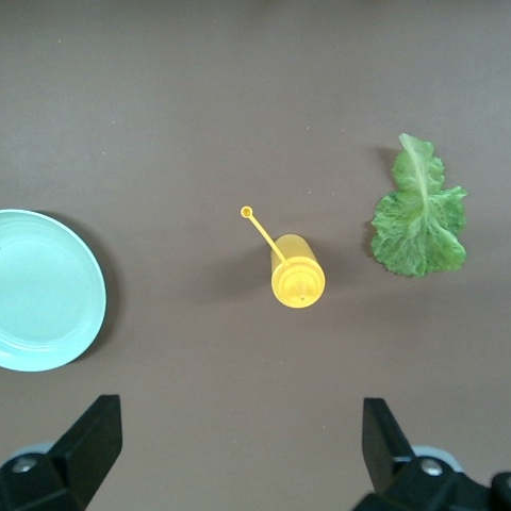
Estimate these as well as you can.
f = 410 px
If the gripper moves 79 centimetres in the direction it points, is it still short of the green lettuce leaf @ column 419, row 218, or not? no
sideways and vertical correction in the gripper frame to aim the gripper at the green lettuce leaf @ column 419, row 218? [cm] 18.3 right / 6.7 up
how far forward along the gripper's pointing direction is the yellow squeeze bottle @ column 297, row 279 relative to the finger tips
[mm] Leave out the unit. 195
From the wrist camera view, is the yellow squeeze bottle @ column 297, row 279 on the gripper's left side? no
